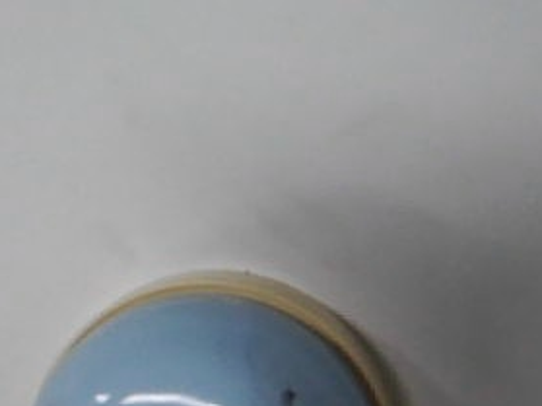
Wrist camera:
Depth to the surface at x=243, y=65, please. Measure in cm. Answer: 17.6
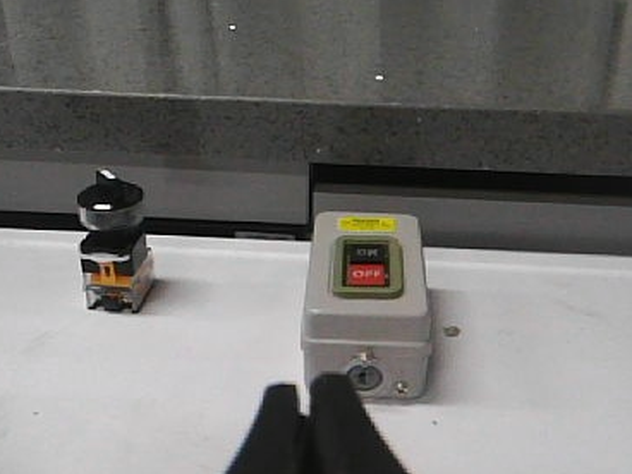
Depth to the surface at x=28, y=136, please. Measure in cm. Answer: 51.1
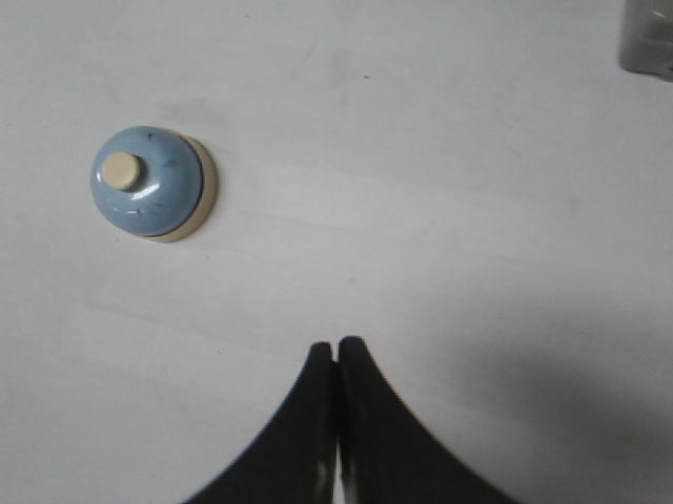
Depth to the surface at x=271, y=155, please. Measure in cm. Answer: 29.6
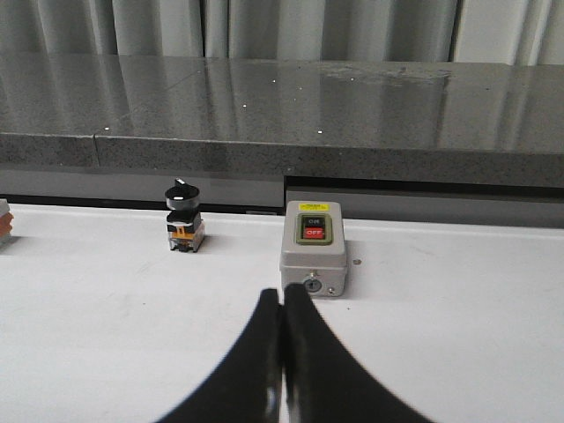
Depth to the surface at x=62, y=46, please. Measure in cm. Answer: 115.8
